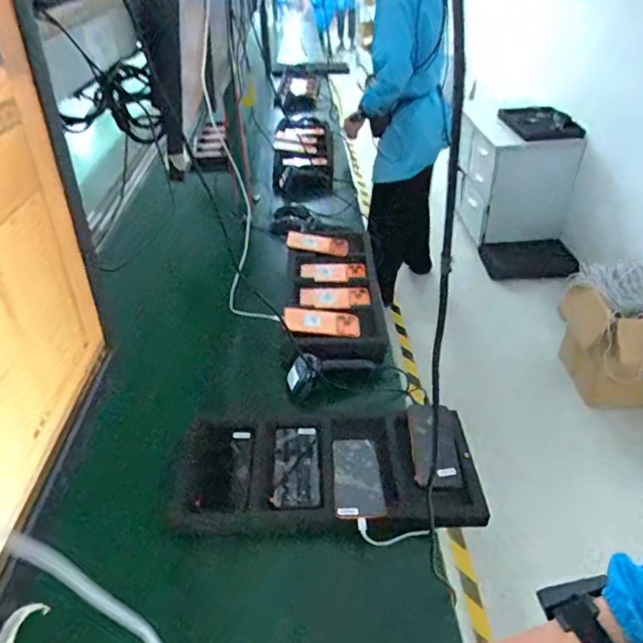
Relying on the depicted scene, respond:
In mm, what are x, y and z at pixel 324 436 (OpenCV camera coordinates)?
(6, 209, 927)

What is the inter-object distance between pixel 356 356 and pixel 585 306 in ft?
3.061

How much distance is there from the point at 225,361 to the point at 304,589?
0.433 m

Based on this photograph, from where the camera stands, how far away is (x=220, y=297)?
1.035 metres

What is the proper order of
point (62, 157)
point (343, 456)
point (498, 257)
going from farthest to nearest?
point (498, 257) → point (343, 456) → point (62, 157)

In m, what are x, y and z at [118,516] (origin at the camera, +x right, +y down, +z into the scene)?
(-0.312, 0.299, 0.786)

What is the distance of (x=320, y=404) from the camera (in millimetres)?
1015

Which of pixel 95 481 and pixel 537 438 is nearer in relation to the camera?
pixel 95 481

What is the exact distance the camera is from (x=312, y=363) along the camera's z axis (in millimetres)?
1035

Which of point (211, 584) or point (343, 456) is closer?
point (211, 584)

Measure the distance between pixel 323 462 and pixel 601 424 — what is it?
1.567 meters

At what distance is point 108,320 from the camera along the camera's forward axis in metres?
0.913

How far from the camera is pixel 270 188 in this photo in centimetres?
172.7

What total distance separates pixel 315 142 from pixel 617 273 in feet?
3.877

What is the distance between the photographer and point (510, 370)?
2.341 m

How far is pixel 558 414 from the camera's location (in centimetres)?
213.1

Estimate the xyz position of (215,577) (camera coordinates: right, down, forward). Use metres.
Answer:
(-0.163, 0.394, 0.787)

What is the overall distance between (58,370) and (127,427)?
21.25 inches

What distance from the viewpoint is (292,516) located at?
2.667 ft

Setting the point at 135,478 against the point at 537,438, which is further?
the point at 537,438

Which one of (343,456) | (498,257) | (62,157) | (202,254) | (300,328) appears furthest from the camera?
(498,257)

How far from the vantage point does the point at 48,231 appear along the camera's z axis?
0.342 meters

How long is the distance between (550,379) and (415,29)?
4.886ft
